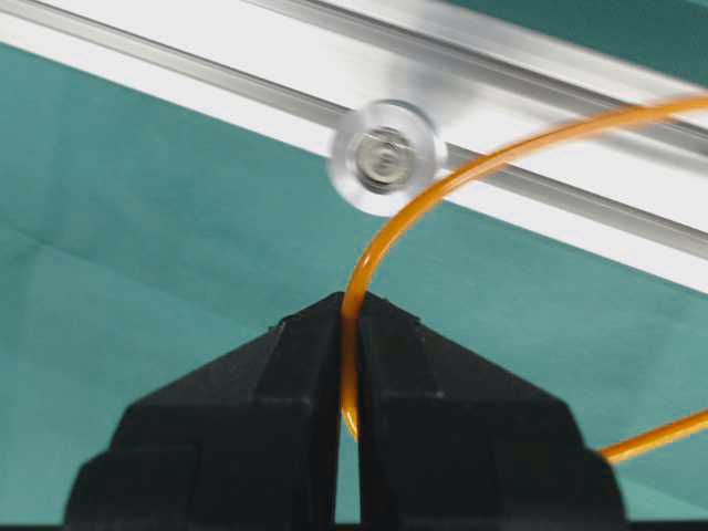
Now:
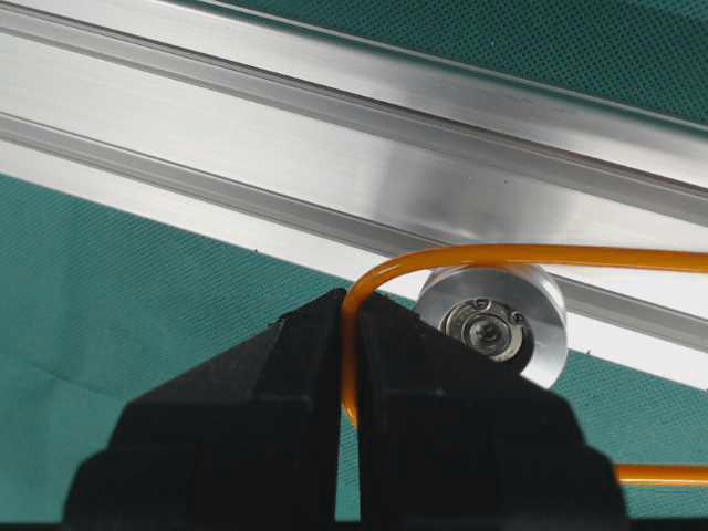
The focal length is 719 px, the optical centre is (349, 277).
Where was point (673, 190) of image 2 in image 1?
[536, 78]
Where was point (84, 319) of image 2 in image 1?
[68, 189]
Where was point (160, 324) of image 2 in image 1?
[134, 194]
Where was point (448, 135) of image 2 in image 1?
[374, 29]
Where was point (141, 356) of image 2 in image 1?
[114, 223]
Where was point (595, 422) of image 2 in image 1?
[481, 281]
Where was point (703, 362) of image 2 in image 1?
[554, 214]
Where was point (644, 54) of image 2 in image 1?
out of view
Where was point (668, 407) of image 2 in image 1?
[536, 268]
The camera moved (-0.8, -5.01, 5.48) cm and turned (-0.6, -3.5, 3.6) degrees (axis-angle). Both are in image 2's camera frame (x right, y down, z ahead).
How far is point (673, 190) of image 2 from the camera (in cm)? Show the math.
Match in image 1: (536, 78)
Lens distortion: small
Without the rotation = (536, 78) rotated by (0.6, 3.5, -3.6) degrees = (571, 53)
Parallax in y = 53 − 190 = -137 px
Pixels from centre = 53 − 277 = -224 px
Depth = (focal length × move down − pixels from centre × move ahead) / parallax = (719 × (-5.01) − (-224) × 5.48) / (-137) = (-3602.19 − (-1227.52)) / (-137) = -2374.67 / (-137) = 17.3 cm
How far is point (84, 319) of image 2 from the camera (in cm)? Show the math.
Match in image 1: (68, 189)
Lens distortion: small
Without the rotation = (68, 189) rotated by (0.6, 3.5, -3.6) degrees = (112, 199)
Parallax in y = 199 − 319 = -120 px
Pixels from centre = 199 − 277 = -78 px
Depth = (focal length × move down − pixels from centre × move ahead) / parallax = (719 × (-5.01) − (-78) × 5.48) / (-120) = (-3602.19 − (-427.44)) / (-120) = -3174.75 / (-120) = 26.5 cm
